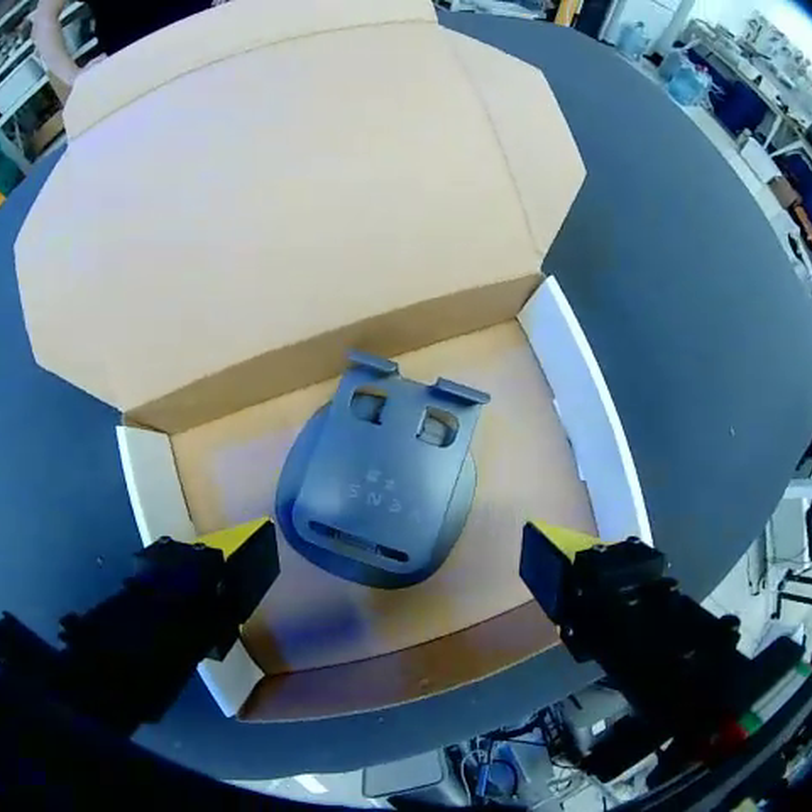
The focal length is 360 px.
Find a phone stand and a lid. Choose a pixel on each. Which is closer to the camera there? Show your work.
Phone stand: pixel (378, 481), depth ≈ 13.0 cm
Lid: pixel (279, 186), depth ≈ 10.4 cm
Depths: 10.4 < 13.0
Closer to the camera: lid
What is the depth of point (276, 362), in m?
0.129
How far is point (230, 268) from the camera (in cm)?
10.8
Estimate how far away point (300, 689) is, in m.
0.119
